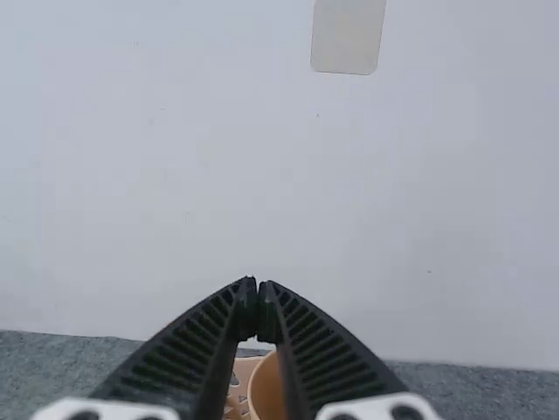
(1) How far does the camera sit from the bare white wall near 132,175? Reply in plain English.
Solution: It's about 40.4 centimetres away.
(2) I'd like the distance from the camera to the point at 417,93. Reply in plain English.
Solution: Roughly 33.7 centimetres.
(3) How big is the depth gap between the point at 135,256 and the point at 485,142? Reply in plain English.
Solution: I'd say 10.4 centimetres.
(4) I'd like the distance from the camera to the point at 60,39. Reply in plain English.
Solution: The camera is 34.7 centimetres from the point at 60,39.
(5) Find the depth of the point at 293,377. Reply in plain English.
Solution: Close to 8.6 centimetres.
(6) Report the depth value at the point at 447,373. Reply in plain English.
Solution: Somewhere near 45.3 centimetres.
